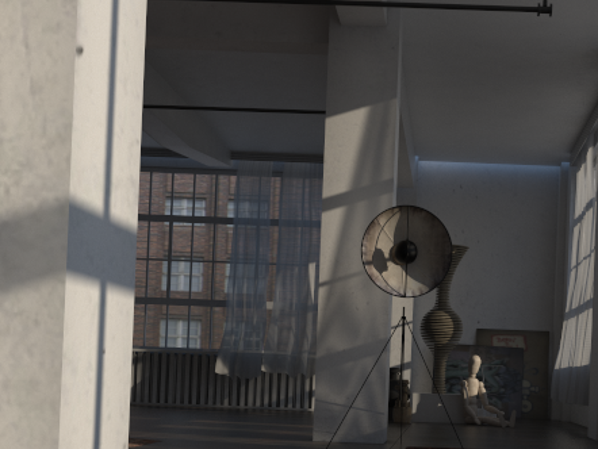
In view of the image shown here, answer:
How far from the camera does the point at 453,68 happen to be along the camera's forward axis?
1331cm

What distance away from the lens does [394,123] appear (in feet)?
33.2

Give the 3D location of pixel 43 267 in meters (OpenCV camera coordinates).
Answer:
(-0.39, 0.07, 1.91)

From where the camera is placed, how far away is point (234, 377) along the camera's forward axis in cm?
1862

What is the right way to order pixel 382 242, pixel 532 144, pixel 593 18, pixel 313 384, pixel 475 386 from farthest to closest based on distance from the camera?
1. pixel 313 384
2. pixel 532 144
3. pixel 475 386
4. pixel 593 18
5. pixel 382 242

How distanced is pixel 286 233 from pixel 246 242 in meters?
0.64

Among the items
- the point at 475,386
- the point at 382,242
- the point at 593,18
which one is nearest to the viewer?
the point at 382,242

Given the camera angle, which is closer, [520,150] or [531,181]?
[520,150]

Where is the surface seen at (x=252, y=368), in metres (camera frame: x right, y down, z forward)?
(-0.70, 2.17, 18.17)

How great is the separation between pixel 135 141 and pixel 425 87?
479 inches

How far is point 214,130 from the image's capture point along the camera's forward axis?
17584 millimetres

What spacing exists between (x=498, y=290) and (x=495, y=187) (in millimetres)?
1625

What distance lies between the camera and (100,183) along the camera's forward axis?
2085mm

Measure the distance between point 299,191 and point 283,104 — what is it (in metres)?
3.53

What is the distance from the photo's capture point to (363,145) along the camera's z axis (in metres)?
10.1

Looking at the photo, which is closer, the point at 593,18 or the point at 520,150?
the point at 593,18

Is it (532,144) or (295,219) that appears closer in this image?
(532,144)

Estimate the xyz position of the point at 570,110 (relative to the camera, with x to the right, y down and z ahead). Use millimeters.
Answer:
(3366, -1434, 14877)

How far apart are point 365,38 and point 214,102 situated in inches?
227

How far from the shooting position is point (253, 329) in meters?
18.5

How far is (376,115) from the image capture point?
33.3 feet

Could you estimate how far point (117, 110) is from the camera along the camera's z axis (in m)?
2.18

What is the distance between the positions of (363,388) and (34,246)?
26.6 feet
